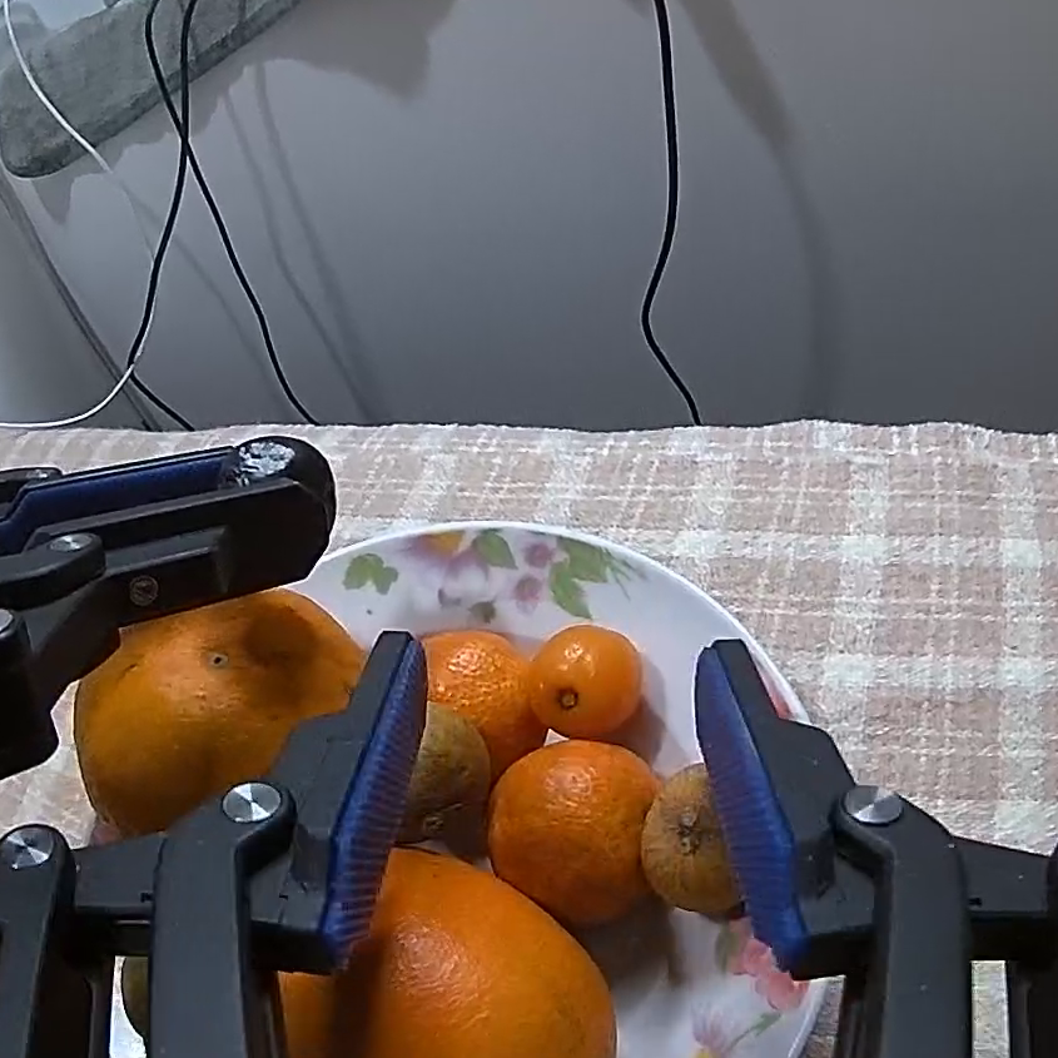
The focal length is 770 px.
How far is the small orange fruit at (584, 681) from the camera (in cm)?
16.0
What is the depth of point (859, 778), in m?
0.158
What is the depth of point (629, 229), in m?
0.370
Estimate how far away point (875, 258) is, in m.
0.343
